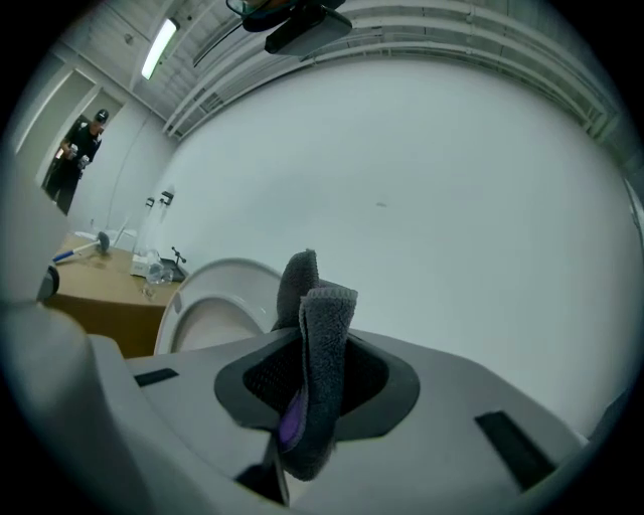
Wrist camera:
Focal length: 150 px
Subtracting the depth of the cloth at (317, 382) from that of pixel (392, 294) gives 21.0 centimeters.
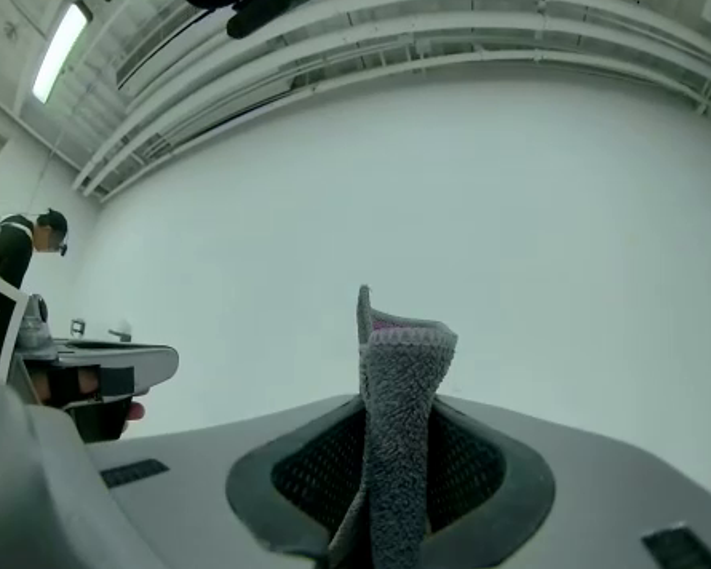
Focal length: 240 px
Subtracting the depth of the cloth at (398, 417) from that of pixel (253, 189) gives 107.9 centimeters.
